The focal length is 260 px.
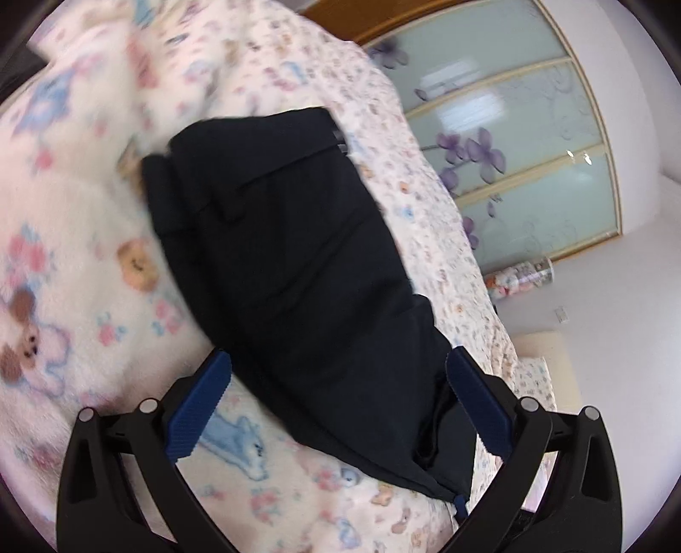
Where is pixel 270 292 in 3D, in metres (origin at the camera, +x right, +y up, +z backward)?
(-0.035, -0.007, -0.131)

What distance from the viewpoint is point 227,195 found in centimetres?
11.3

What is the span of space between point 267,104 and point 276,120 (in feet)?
0.258

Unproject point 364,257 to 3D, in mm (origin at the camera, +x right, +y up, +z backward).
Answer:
(19, 17, -202)

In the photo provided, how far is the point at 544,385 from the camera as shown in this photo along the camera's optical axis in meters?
1.030

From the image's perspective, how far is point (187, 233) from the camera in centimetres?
10.5

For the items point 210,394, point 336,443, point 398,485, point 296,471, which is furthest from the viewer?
point 398,485

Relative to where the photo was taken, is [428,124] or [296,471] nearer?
[296,471]

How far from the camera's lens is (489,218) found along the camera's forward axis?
197.9cm

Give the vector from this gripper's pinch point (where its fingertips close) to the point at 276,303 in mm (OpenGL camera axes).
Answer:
(-33, 22, -1)

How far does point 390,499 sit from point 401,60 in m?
2.372

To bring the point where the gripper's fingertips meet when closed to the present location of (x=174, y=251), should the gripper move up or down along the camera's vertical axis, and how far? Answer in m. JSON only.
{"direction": "up", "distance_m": 0.047}

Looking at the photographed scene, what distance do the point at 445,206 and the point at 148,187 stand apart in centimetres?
118.6

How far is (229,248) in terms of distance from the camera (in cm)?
11.5

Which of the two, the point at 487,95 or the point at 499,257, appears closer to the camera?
the point at 487,95

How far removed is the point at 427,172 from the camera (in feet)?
3.487

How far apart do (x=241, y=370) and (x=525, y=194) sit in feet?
7.986

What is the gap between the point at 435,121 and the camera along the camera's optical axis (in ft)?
5.588

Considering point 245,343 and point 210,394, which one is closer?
point 210,394

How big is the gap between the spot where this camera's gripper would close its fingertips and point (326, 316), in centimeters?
2.8

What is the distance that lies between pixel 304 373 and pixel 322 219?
0.096 metres

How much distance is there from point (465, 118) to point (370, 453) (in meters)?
2.223

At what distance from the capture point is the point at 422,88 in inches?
62.08

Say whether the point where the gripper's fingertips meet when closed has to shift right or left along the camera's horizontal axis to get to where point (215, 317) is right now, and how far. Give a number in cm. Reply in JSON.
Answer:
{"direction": "left", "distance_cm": 5.6}

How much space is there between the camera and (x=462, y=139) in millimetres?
1706

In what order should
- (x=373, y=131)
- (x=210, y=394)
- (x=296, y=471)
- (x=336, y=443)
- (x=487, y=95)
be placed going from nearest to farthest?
(x=210, y=394)
(x=296, y=471)
(x=336, y=443)
(x=373, y=131)
(x=487, y=95)

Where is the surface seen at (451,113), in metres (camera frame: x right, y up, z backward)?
(0.874, 1.299, -1.619)
